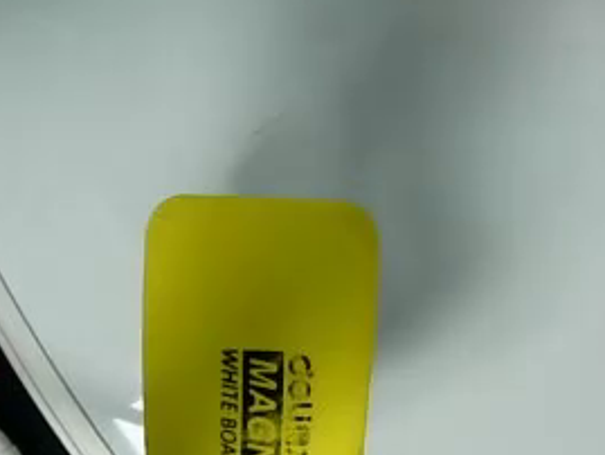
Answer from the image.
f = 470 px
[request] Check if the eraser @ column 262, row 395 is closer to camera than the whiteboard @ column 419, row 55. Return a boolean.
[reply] true
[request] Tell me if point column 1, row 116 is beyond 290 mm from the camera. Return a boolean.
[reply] false
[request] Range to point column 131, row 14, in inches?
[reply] It's 6.9 in away.
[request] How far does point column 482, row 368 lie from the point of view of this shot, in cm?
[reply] It's 17.7 cm away.
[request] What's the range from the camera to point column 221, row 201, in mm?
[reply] Close to 92 mm.
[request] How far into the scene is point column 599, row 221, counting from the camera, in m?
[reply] The depth is 0.184 m.
